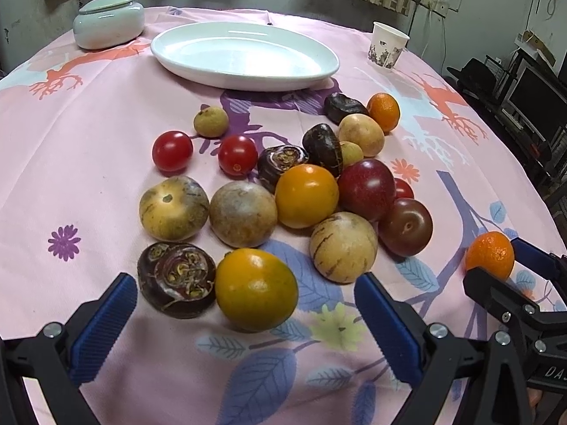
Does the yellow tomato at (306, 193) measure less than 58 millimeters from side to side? yes
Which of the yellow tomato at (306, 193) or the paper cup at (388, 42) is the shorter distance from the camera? the yellow tomato
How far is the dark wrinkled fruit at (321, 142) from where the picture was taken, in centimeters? 18 centimeters
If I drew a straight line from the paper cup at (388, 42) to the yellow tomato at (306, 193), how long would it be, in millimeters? 406 millimeters
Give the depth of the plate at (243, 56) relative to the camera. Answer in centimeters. 34 centimeters
